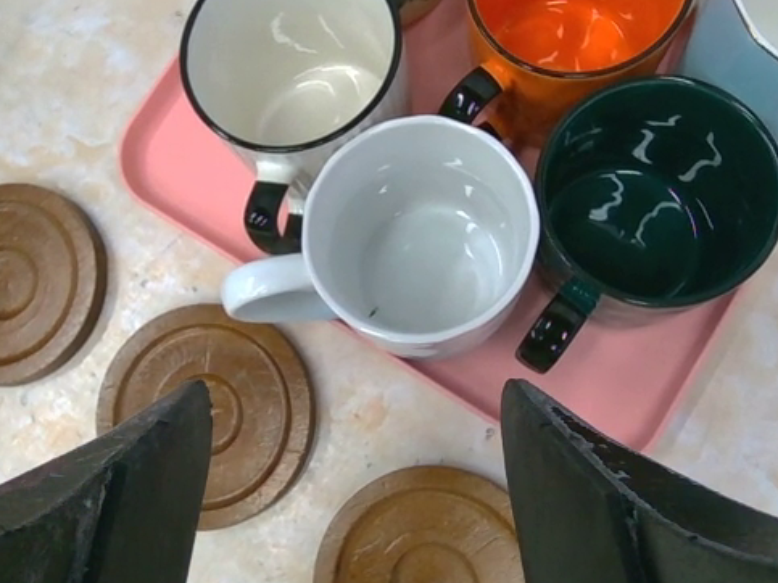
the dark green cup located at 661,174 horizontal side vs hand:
right
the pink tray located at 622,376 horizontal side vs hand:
right
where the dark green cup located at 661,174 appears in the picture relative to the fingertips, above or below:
above
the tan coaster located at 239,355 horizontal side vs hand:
left
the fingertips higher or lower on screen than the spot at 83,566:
higher
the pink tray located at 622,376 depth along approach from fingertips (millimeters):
101
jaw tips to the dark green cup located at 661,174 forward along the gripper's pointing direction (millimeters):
167
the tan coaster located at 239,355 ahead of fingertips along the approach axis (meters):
0.121
